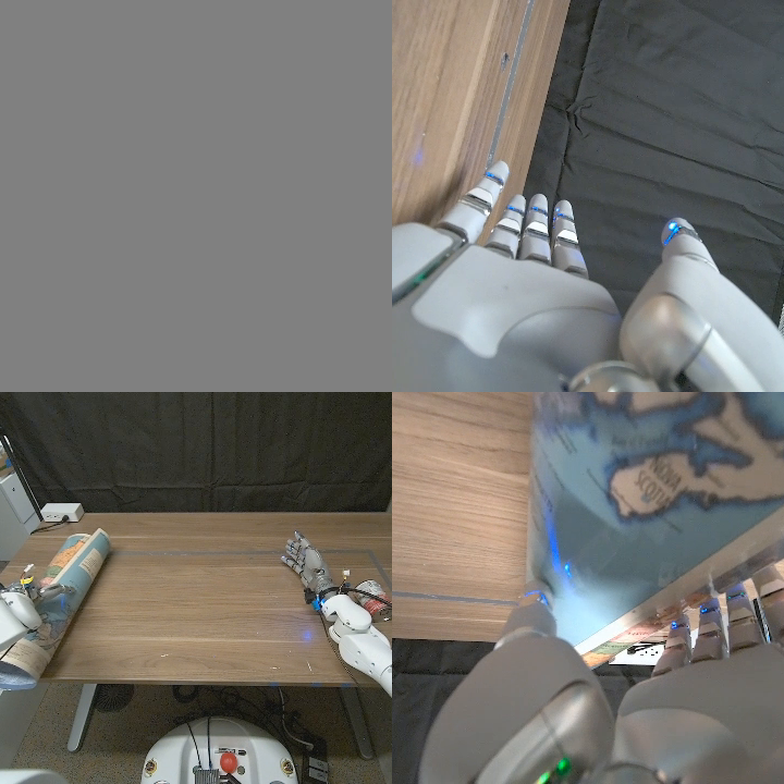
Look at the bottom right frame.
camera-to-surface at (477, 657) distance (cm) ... 69.8
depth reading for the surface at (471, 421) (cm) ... 15.9
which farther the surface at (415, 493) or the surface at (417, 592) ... surface at (417, 592)
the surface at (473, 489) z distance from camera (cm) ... 20.5
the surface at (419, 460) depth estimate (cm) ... 18.7
